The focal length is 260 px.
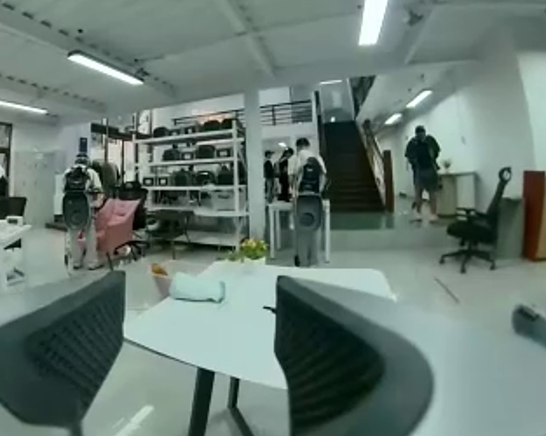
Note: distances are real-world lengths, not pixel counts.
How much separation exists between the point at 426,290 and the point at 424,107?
4.108 metres

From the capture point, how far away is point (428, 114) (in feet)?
16.498

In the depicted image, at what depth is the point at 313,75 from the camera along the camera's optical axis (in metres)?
3.756

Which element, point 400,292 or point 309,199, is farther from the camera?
point 309,199

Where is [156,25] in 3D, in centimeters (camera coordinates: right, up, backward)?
(-116.0, 205.2, -214.5)

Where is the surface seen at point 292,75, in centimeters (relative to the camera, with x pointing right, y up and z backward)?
(38.9, 215.8, -380.4)

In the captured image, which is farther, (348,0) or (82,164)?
(82,164)

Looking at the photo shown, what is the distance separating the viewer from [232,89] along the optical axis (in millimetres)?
4003

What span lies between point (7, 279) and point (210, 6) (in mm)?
3761

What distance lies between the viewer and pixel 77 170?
2.550 metres

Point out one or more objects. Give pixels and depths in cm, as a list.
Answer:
- table (234, 344): 62.8 cm
- pouch (194, 292): 84.9 cm

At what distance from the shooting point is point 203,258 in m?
3.637

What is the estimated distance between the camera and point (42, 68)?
249.7 cm

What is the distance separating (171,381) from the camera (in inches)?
55.89

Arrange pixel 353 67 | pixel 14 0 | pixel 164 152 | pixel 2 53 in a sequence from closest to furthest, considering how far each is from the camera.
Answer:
pixel 14 0, pixel 2 53, pixel 353 67, pixel 164 152

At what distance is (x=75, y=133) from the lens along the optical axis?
4476 mm

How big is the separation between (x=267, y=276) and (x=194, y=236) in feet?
11.137

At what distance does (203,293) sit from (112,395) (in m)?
1.035
